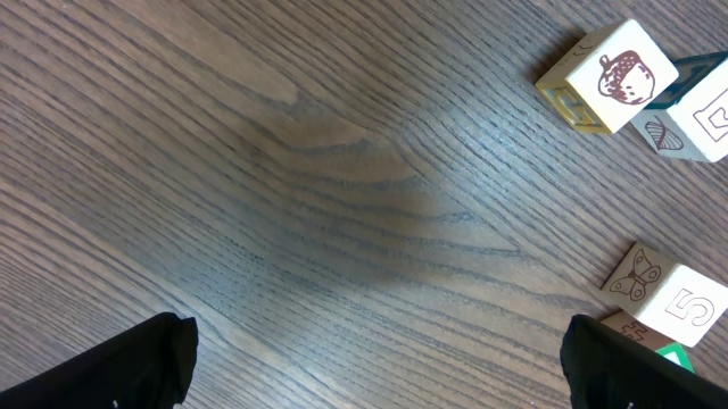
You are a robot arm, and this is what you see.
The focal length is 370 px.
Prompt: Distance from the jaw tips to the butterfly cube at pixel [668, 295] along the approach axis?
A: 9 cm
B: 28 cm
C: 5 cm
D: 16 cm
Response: C

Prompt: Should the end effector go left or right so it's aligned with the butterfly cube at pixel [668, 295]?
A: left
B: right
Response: B

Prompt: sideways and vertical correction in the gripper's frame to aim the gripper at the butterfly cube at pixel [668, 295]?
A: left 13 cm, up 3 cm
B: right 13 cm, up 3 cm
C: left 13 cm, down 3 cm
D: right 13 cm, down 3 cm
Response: D

